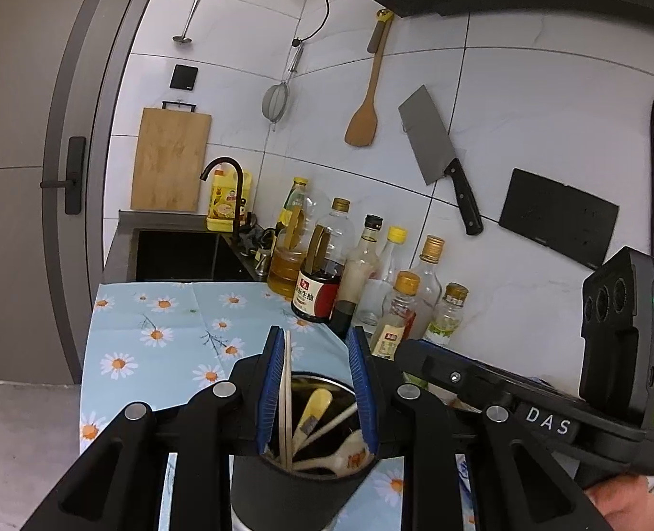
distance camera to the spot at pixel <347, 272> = 55.9 centimetres
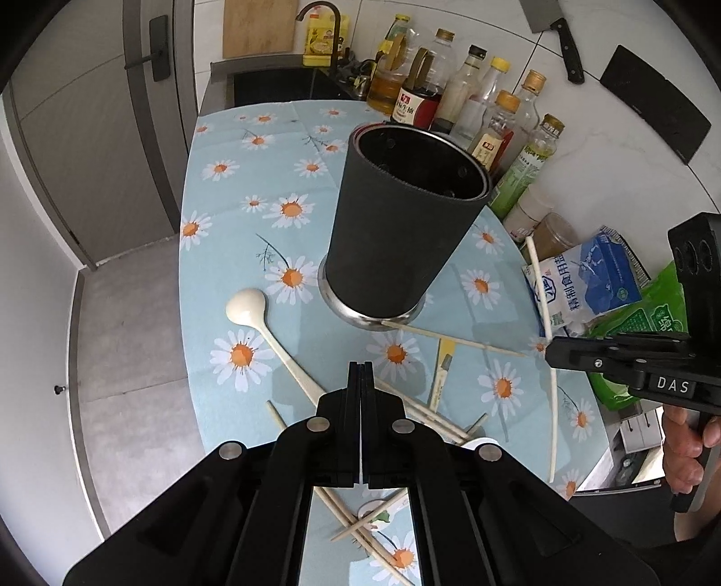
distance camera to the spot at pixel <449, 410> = 25.0 centimetres
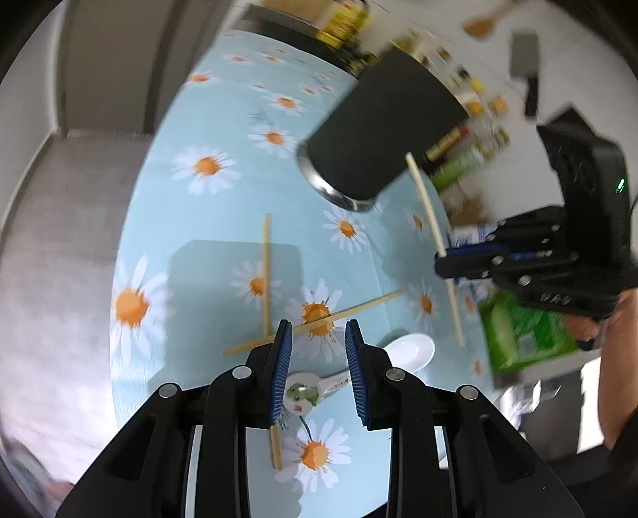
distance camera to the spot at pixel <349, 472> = 14.1 centimetres
